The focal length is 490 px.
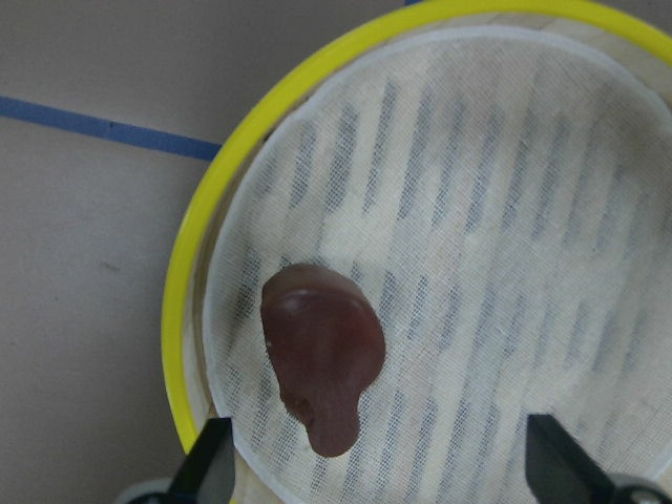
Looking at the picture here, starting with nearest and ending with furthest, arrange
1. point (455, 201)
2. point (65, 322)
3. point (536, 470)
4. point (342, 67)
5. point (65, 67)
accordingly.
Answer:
point (536, 470)
point (342, 67)
point (455, 201)
point (65, 67)
point (65, 322)

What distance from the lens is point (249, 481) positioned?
7.21 inches

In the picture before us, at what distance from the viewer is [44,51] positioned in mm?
246

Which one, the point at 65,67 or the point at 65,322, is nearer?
the point at 65,67

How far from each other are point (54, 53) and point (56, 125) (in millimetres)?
36

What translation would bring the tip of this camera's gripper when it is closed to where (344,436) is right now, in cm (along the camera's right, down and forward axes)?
(-1.0, 0.5, 0.5)

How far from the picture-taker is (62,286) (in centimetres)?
26.7

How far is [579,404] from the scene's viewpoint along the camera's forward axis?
0.210m

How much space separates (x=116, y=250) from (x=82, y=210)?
27mm

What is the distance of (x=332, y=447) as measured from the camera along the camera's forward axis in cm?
16.6

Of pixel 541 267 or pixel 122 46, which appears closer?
pixel 541 267

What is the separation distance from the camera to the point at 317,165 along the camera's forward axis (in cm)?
18.4

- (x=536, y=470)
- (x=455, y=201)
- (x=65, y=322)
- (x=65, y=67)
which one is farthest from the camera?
(x=65, y=322)

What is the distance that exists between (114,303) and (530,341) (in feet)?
0.712

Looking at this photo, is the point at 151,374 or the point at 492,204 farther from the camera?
the point at 151,374

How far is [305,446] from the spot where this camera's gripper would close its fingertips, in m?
0.053

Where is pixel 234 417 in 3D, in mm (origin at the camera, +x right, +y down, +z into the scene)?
(-41, 64, 186)

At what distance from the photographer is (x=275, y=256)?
18.7cm

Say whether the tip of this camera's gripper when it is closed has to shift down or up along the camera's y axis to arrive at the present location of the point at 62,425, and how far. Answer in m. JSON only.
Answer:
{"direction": "down", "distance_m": 0.043}

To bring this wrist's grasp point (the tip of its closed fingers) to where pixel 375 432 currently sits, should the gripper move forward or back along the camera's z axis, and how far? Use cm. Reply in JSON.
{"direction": "forward", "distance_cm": 4.4}

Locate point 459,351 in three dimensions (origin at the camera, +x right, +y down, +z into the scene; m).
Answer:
(0.050, 0.042, 0.203)

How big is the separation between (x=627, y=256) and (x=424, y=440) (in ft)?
0.376

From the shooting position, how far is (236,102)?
259 mm

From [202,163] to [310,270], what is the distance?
0.406 feet

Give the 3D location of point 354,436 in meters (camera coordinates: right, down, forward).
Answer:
(0.005, 0.064, 0.169)

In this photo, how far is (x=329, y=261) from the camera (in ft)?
0.626

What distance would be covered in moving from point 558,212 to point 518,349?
0.194 feet
